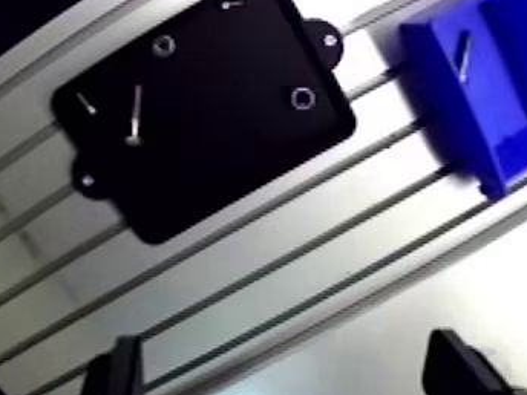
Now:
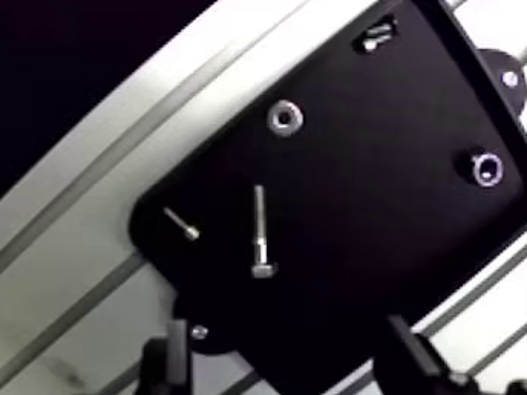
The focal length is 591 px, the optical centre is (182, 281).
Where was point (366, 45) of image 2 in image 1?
[223, 5]
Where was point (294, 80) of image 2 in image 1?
[174, 22]
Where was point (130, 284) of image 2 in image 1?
[49, 143]
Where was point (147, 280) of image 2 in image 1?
[60, 142]
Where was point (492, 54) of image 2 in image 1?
[316, 22]
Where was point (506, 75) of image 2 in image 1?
[326, 37]
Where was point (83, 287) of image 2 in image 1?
[17, 140]
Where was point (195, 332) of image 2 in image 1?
[85, 181]
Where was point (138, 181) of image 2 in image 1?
[63, 74]
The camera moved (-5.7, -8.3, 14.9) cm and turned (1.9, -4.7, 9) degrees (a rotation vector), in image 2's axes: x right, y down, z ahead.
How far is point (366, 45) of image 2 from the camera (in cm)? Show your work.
Match in image 1: (223, 5)
Lens distortion: too large to triangulate
Depth ≈ 25.9 cm
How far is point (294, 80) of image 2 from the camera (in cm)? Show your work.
Match in image 1: (174, 22)
Lens distortion: too large to triangulate
Depth ≈ 27.5 cm
